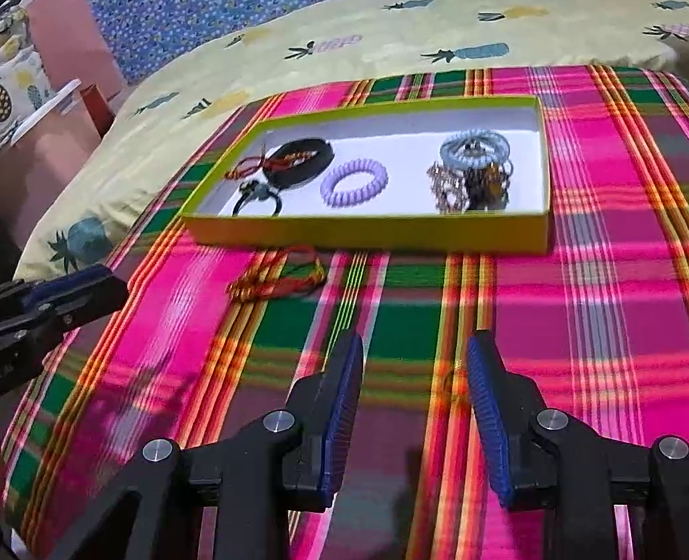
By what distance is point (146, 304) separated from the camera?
306mm

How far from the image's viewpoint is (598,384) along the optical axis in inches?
6.39

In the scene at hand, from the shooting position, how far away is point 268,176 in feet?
1.146

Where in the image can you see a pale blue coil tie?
[474,146]

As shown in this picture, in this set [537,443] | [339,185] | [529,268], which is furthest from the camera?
[339,185]

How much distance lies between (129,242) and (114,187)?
373mm

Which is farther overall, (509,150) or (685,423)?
(509,150)

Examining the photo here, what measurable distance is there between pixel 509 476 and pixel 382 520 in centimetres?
11.5

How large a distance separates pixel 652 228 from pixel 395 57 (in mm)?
654

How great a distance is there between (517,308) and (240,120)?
1.436ft

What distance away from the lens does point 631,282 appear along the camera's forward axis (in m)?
0.188

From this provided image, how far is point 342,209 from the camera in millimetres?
304

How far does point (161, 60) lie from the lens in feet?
4.278

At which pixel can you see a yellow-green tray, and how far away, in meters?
(374,239), 0.256 meters

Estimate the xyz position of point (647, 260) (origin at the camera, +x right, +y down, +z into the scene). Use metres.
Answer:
(0.175, -0.008, 0.191)

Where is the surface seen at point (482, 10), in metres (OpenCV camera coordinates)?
(0.332, -0.689, 0.837)

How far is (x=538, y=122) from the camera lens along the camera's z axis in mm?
290

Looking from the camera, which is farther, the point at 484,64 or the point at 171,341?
the point at 484,64

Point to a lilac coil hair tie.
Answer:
(354, 183)

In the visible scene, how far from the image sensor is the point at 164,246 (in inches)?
13.92
